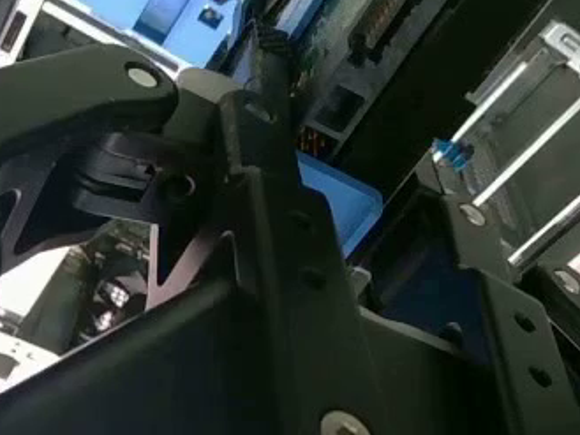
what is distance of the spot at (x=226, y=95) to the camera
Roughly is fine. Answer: It's about 12 cm away.
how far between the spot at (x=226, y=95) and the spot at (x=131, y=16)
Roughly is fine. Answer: That's roughly 25 cm.
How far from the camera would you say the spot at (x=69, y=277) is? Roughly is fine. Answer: It's roughly 55 cm from the lens.
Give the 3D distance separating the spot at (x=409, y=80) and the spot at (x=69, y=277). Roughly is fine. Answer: Just about 48 cm.
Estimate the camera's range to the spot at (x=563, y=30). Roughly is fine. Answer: Around 34 cm.
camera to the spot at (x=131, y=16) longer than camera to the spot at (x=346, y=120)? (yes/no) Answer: Yes
